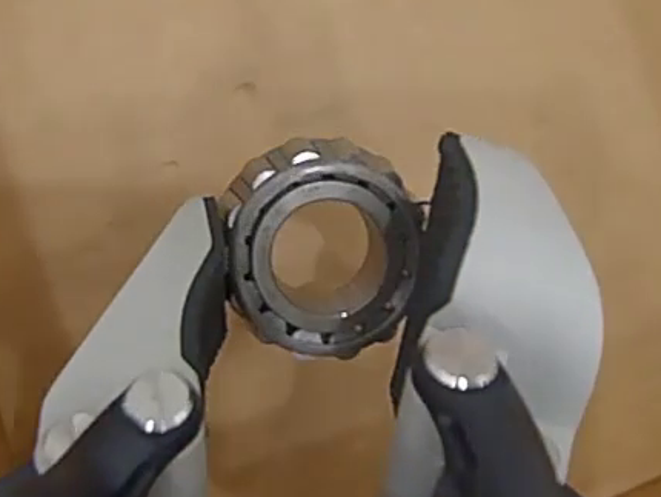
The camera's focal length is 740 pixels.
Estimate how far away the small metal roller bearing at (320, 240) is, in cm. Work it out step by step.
Physical span ≈ 3.6 cm
Endpoints: (317, 139), (325, 356)
Span in pixels = √((325 - 317)² + (356 - 139)²) = 217 px
Distance from the camera = focal length × physical span / span in pixels = 740 × 3.6 / 217 = 12.3 cm
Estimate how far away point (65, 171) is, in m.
0.162
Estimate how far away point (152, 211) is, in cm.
16.3
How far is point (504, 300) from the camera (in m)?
0.093
